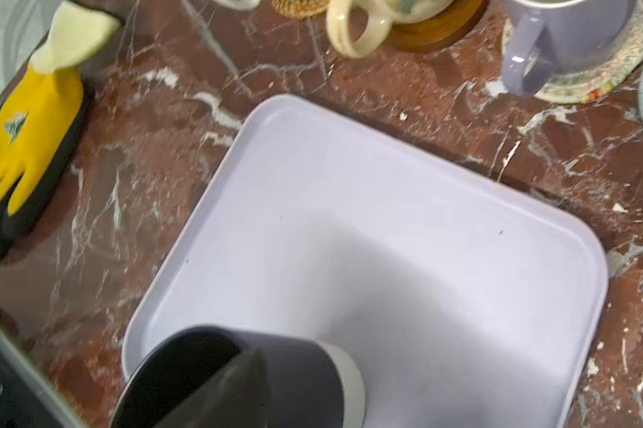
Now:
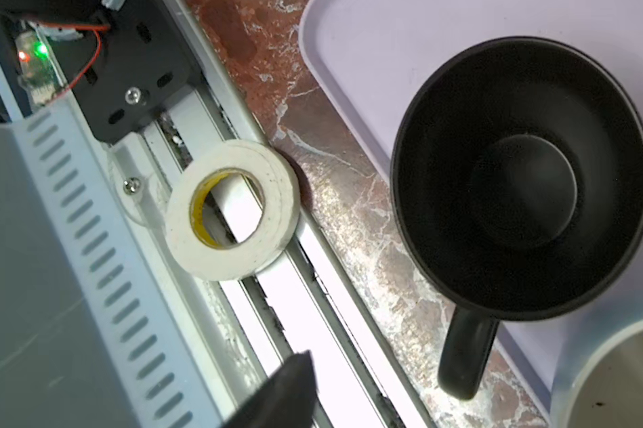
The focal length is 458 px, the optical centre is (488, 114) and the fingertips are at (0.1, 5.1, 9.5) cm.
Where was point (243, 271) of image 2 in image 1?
out of view
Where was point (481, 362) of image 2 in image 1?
out of view
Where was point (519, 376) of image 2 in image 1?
out of view
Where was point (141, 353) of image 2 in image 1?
out of view
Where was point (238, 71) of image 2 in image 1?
[92, 417]
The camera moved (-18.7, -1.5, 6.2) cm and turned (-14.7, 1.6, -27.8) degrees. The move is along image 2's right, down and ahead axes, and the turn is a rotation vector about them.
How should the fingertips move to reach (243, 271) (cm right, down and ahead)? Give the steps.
In image 1: out of view, so can't triangulate
Depth by eye ≈ 24.6 cm
Right of the camera ≈ -13.2 cm
Down from the camera ≈ 7.8 cm
Offset = (right, down, depth) - fingertips = (-13.2, 7.8, 24.6) - (0.1, 5.1, 9.5) = (-13.3, 2.7, 15.1) cm
If I closed now, would that point be between the fingertips? no
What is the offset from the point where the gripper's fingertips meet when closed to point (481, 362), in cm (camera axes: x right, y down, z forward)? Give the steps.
In image 1: out of view, so can't triangulate
Depth by eye ≈ 15.9 cm
Right of the camera ≈ -0.2 cm
Down from the camera ≈ 8.0 cm
Offset = (right, down, depth) - fingertips = (-0.2, 8.0, 15.9) - (0.1, 5.1, 9.5) = (-0.3, 2.9, 6.4) cm
If I closed now, would that point be between the fingertips? no
